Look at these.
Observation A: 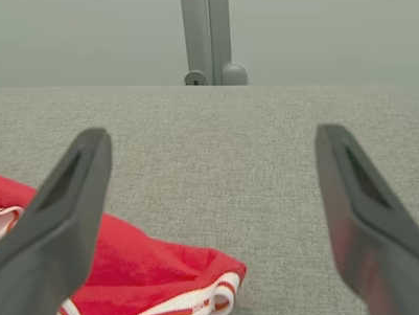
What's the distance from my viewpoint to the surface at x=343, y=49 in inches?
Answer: 30.0
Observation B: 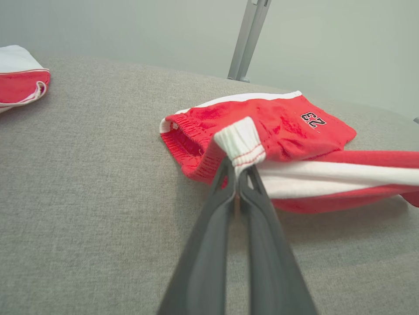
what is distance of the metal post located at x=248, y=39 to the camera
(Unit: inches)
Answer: 25.3
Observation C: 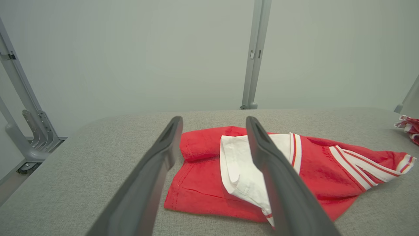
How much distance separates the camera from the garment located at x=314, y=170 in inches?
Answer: 9.5
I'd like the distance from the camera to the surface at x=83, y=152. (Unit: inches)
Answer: 12.8
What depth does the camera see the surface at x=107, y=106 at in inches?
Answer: 29.5
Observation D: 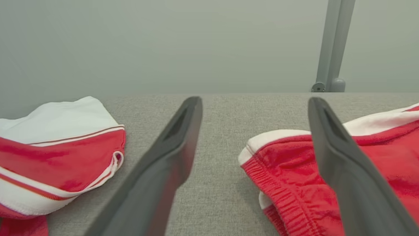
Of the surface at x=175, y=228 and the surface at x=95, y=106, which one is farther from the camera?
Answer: surface at x=95, y=106
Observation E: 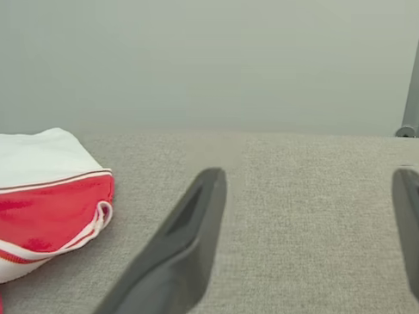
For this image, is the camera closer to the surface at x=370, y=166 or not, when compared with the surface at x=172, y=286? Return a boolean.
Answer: false
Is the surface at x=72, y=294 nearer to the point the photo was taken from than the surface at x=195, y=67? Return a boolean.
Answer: true
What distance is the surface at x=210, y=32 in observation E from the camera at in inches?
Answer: 25.8
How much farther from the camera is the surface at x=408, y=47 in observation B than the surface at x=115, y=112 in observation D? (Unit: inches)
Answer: 12.3
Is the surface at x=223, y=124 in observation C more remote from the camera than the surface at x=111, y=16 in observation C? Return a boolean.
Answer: false
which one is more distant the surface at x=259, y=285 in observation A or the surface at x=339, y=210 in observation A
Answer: surface at x=259, y=285 in observation A
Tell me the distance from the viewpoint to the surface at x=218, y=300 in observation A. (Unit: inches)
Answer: 9.3
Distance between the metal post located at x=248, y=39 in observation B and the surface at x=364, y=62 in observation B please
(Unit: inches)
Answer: 18.2
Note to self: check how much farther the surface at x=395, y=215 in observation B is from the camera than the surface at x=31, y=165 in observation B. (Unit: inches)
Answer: 1.7
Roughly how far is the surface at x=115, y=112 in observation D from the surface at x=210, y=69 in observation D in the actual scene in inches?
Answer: 14.0
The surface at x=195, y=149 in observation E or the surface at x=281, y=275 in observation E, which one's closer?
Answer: surface at x=281, y=275 in observation E
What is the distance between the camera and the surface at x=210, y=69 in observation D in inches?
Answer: 26.9
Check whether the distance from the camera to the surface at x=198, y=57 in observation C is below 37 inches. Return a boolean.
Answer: true
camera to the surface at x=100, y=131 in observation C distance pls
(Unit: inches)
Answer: 15.4
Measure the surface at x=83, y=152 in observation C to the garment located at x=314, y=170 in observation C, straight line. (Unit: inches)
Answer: 17.1
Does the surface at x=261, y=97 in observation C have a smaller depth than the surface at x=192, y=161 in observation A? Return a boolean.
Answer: false
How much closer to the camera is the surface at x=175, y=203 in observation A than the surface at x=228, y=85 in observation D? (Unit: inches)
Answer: 14.0
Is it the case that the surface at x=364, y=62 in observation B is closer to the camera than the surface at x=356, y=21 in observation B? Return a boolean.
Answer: false
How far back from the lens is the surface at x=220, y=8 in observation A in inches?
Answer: 29.5
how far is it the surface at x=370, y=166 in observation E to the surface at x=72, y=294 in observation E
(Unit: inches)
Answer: 9.4
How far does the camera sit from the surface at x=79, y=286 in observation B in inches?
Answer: 5.9
